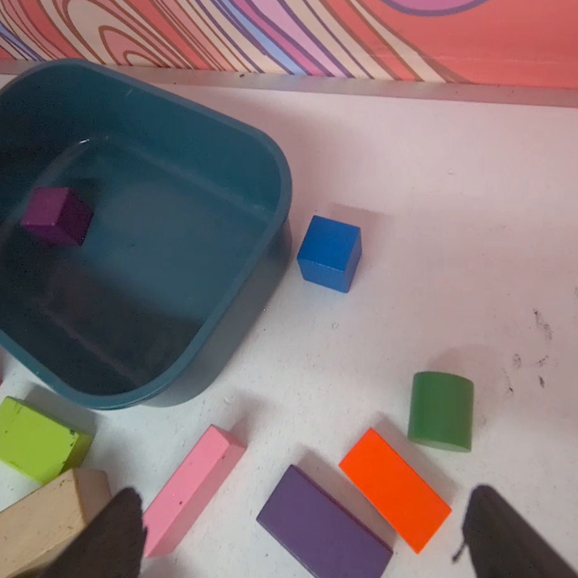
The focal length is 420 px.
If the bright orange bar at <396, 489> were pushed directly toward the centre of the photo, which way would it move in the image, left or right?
Left.

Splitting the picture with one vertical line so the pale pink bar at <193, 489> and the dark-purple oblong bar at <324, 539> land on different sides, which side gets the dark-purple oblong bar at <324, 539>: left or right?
Right.

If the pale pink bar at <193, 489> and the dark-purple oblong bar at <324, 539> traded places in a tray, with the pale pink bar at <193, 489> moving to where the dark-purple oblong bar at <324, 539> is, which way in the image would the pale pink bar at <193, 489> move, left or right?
Right.

